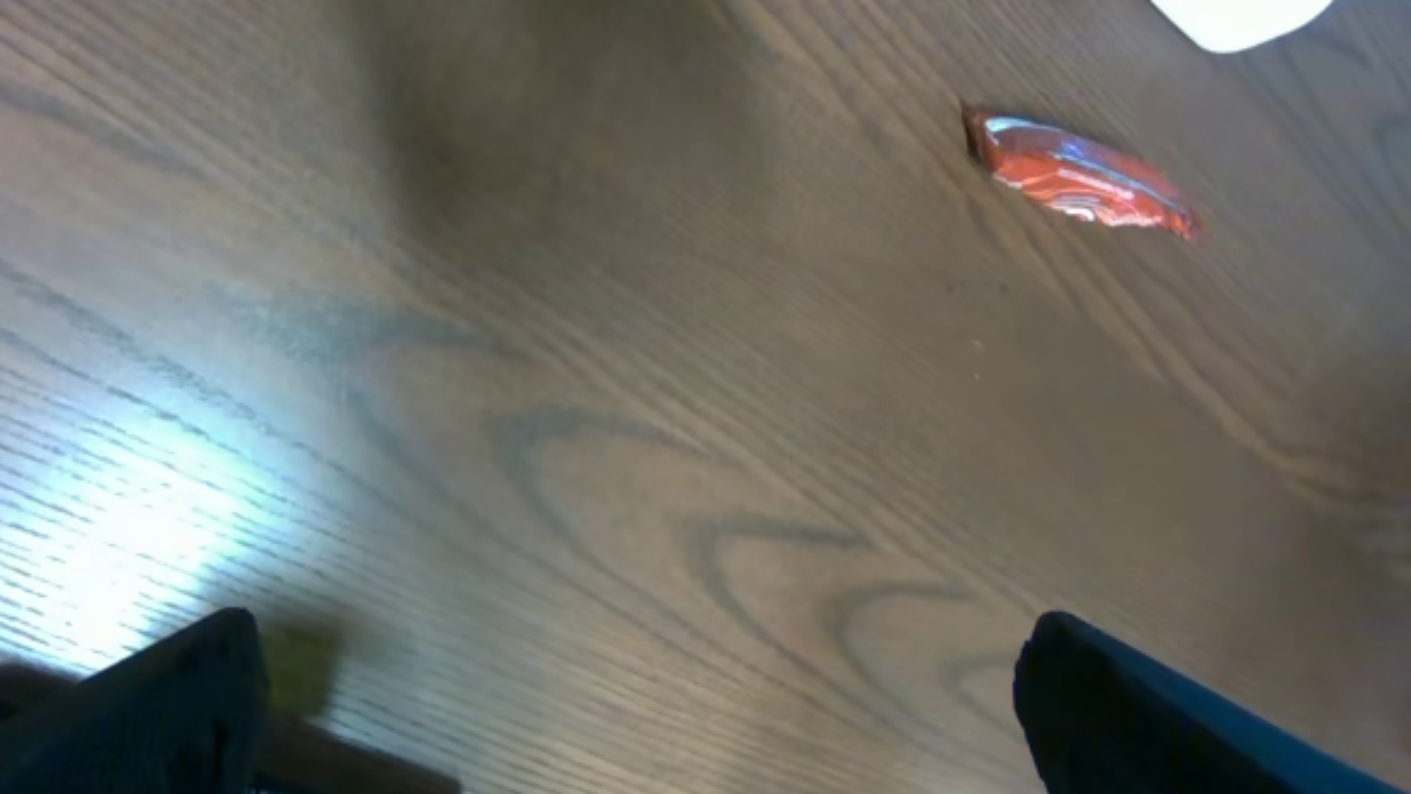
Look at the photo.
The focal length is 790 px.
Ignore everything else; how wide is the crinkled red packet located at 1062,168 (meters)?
0.041
